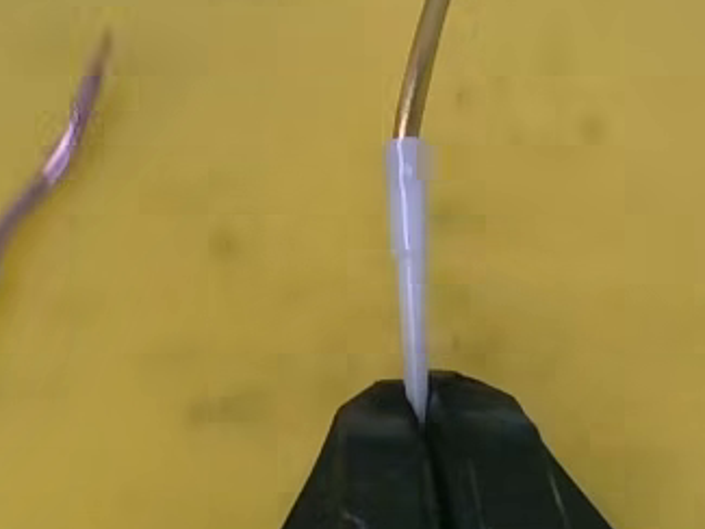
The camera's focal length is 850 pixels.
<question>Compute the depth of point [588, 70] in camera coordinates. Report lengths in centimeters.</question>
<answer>15.3 cm</answer>
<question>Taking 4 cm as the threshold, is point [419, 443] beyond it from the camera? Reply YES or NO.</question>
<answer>YES</answer>
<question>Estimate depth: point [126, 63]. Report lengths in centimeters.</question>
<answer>15.5 cm</answer>
